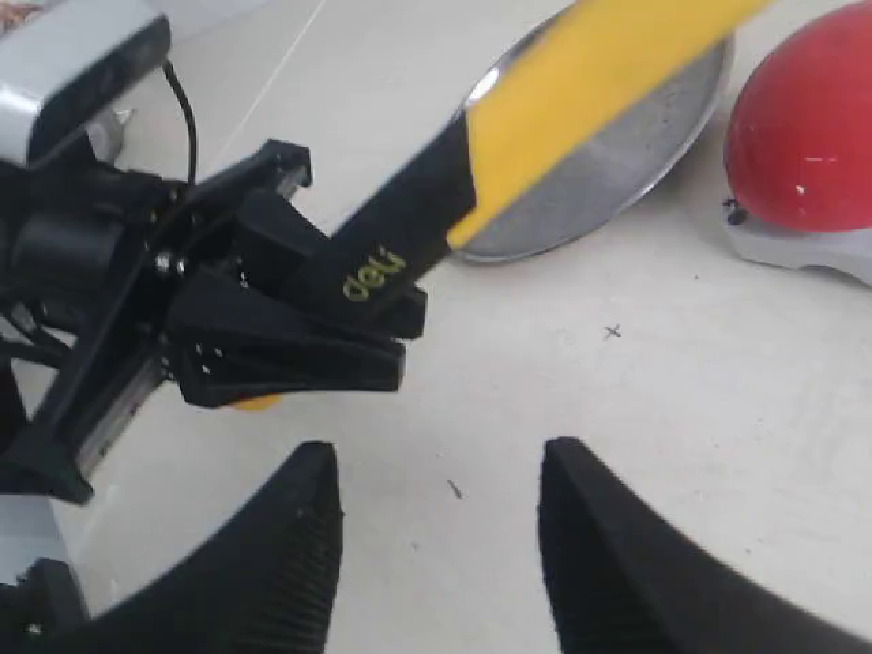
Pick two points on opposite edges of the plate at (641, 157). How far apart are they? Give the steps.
Real size ≈ 14.3 cm
Opposite edges: (492, 262), (724, 86)
Apparent size = √((724 − 492)² + (262 − 86)²) = 291 px
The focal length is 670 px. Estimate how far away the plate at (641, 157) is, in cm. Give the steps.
Distance from the camera = focal length × real size ÷ apparent size = 670 × 14.3 ÷ 291 = 32.9 cm
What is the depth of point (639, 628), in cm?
7.0
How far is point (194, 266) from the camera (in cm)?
22.5
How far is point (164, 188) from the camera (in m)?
0.230
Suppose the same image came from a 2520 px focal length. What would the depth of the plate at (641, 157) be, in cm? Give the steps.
Distance from the camera = focal length × real size ÷ apparent size = 2520 × 14.3 ÷ 291 = 123.8 cm
